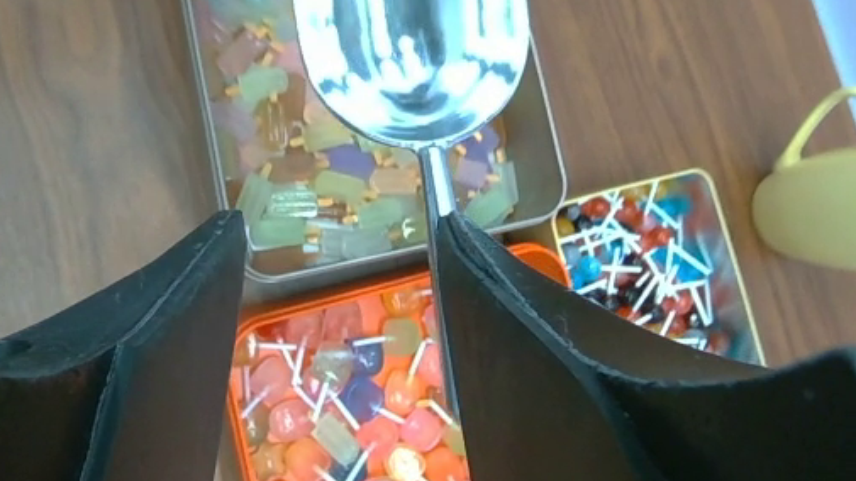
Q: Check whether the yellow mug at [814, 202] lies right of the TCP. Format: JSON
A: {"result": true}
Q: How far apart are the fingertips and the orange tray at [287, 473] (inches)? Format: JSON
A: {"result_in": 9.8}
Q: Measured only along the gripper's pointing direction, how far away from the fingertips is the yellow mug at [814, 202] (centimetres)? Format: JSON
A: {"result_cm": 15.6}
